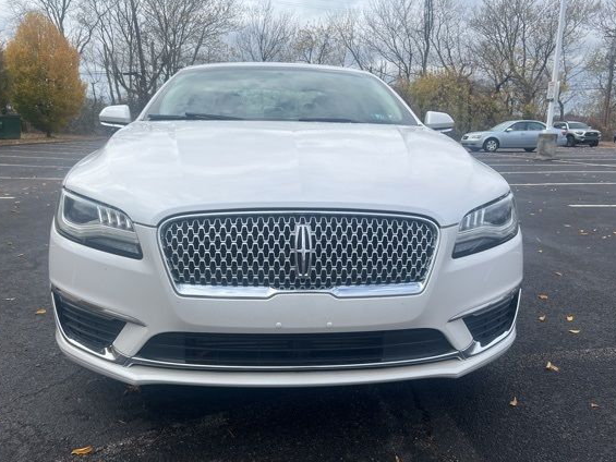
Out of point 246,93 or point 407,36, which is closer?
point 246,93

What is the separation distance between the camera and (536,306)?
383 centimetres

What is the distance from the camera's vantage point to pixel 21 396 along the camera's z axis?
2486mm

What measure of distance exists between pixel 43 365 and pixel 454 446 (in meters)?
2.08

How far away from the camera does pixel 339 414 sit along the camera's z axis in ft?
7.76

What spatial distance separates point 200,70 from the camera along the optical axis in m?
3.97

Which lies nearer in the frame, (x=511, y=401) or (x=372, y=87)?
(x=511, y=401)

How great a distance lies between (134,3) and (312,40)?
45.4 ft

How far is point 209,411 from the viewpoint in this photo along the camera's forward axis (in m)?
2.37

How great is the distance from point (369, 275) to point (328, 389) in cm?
83

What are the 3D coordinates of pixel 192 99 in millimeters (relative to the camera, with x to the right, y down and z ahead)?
(-759, -861, 3524)

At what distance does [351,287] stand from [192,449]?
0.91m

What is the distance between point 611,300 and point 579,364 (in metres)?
1.35

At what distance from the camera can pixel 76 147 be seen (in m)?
23.1

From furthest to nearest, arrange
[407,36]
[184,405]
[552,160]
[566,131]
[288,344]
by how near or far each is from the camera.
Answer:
1. [407,36]
2. [566,131]
3. [552,160]
4. [184,405]
5. [288,344]

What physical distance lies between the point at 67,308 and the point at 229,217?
83 cm

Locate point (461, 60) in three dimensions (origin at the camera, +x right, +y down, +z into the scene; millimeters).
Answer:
(11244, -12481, 39680)

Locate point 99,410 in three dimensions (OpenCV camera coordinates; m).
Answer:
(-0.93, 0.80, 2.37)

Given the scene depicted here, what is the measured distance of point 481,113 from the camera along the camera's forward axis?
3404 cm

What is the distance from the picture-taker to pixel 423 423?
2.32 metres

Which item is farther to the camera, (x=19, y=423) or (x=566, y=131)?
(x=566, y=131)

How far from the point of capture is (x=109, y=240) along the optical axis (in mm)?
2018

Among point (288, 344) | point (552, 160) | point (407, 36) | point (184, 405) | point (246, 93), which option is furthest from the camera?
point (407, 36)
